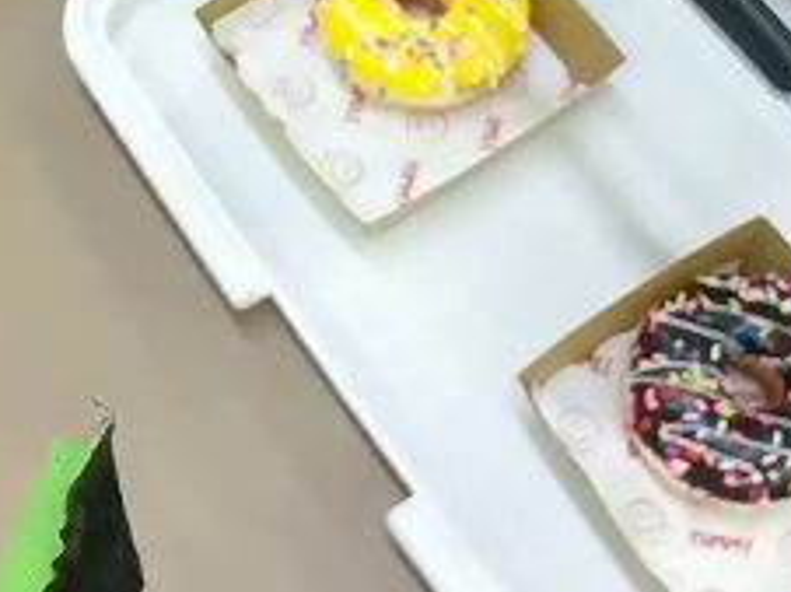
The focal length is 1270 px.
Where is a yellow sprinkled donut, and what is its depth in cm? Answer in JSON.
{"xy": [425, 1], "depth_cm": 56.1}
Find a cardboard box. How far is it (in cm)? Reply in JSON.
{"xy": [680, 534], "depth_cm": 47.1}
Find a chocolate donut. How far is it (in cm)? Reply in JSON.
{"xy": [743, 387], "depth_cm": 48.3}
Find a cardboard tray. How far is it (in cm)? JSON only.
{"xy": [750, 246], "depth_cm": 51.6}
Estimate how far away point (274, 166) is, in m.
0.537
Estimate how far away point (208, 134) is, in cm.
54.0
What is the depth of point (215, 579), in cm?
45.3
